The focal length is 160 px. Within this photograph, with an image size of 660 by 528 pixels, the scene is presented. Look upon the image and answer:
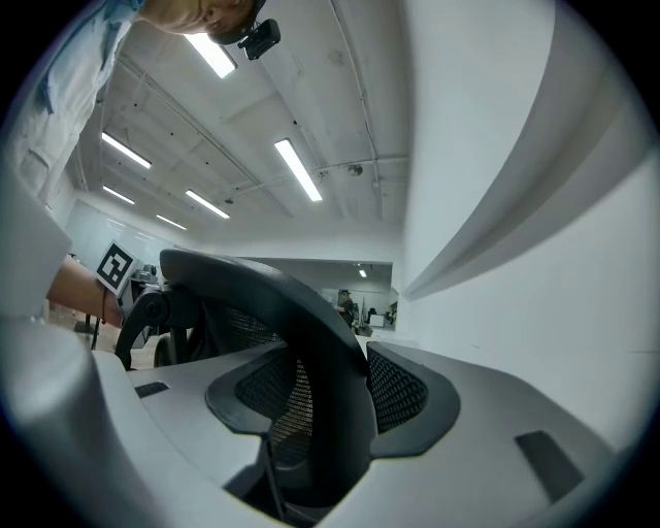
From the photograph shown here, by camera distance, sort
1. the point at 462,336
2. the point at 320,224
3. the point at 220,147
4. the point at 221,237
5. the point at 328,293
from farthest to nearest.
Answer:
1. the point at 328,293
2. the point at 221,237
3. the point at 320,224
4. the point at 220,147
5. the point at 462,336

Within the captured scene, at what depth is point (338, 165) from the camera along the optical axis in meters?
2.093

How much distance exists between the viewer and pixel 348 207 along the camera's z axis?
3410mm

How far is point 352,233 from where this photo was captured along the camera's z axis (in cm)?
365.9

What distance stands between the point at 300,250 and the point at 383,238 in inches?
81.37

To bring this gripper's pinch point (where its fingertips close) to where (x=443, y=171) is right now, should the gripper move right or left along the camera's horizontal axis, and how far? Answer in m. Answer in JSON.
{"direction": "right", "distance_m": 0.636}

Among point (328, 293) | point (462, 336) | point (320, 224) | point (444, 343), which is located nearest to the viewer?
point (462, 336)

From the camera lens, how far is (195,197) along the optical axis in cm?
271.2

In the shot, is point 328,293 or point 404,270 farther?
point 328,293

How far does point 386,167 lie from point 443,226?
1802mm

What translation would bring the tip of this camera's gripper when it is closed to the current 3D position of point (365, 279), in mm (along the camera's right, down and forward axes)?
(1619, 676, 7219)

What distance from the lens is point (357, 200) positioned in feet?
10.301

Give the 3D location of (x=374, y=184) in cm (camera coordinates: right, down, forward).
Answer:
(68.4, -128.0, 227.4)

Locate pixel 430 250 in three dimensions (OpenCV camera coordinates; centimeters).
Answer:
(72.3, -10.7, 103.2)

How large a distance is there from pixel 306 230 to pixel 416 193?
120.80 inches

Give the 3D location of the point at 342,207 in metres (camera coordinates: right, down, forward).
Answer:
(0.253, -1.293, 3.422)

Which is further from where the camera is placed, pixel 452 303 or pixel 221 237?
pixel 221 237

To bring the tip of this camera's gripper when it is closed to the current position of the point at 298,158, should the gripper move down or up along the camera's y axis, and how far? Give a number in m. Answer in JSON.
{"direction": "up", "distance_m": 1.459}

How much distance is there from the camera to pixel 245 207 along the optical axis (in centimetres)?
442.0

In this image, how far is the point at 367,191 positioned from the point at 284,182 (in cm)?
177.9

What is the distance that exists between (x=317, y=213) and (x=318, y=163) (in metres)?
1.883

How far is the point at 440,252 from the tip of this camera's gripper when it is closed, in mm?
979

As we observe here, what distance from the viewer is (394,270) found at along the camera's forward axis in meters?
3.081

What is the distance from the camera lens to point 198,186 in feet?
11.414

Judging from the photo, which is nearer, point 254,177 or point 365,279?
point 254,177

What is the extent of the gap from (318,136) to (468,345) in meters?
2.836

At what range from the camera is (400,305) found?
278.0 centimetres
